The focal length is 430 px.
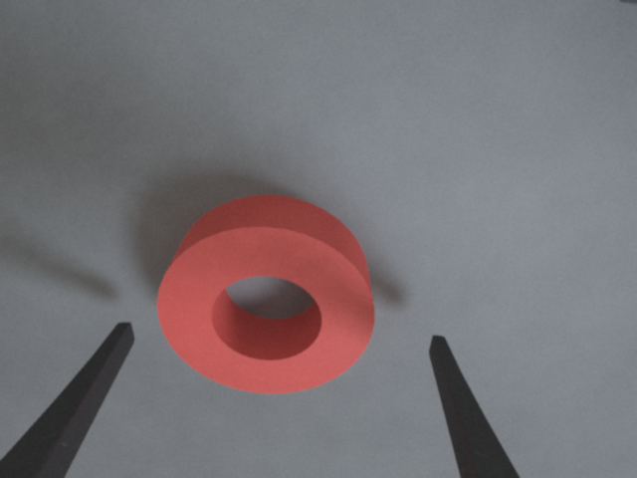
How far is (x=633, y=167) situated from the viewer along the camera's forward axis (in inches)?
4.79

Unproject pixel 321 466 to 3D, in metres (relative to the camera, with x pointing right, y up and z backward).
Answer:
(0.002, -0.102, -0.195)

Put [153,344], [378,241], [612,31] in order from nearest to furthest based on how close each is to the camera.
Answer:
[612,31] < [378,241] < [153,344]

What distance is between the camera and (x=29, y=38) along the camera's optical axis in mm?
105

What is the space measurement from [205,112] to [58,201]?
0.053 meters

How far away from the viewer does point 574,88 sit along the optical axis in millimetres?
111

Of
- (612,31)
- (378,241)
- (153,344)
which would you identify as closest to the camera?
(612,31)

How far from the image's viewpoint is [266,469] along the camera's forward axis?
0.643 ft

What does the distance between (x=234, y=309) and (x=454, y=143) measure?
8.6 cm

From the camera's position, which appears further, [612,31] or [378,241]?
[378,241]

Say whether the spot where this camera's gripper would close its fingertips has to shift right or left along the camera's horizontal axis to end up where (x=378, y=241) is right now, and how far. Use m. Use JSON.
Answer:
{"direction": "right", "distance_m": 0.030}

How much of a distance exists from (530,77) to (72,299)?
15.4cm

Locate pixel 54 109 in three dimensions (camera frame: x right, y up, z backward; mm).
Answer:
(-69, 34, -114)

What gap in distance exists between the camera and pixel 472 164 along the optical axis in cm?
12.1

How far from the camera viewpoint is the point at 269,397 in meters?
0.171

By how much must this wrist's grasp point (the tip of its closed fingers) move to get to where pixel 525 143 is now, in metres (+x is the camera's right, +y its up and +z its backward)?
(0.068, 0.057, 0.019)

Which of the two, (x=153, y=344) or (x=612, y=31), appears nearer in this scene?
(x=612, y=31)

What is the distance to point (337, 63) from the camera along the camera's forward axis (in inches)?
4.24

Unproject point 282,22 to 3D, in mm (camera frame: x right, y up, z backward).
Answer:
(-9, 51, -103)

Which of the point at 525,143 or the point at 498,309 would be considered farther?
the point at 498,309

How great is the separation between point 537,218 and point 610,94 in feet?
0.122

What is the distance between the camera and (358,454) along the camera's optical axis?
190 millimetres

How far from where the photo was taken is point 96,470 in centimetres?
19.7

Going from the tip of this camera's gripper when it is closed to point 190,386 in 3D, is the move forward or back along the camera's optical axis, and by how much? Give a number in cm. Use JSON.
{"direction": "forward", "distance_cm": 3.1}

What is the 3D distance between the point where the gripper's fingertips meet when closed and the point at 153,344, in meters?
0.052

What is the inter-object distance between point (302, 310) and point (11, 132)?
9.9cm

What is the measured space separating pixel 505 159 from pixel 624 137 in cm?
3.1
